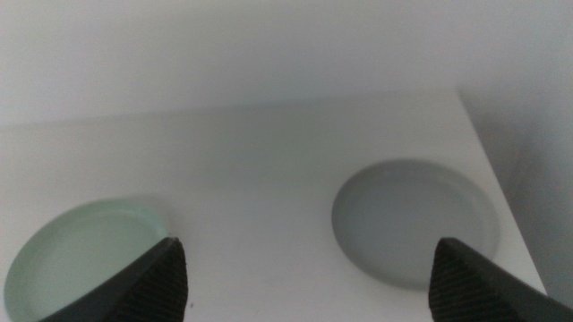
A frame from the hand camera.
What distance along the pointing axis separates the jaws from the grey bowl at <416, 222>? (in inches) 12.7 in
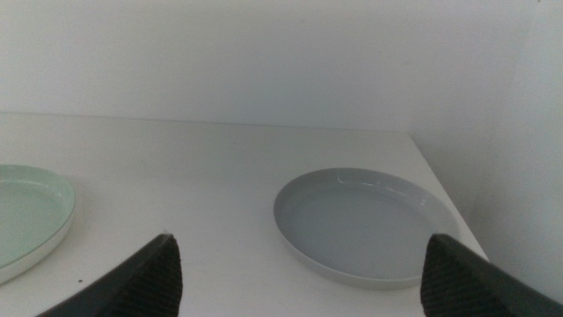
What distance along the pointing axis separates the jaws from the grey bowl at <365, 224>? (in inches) 10.4 in
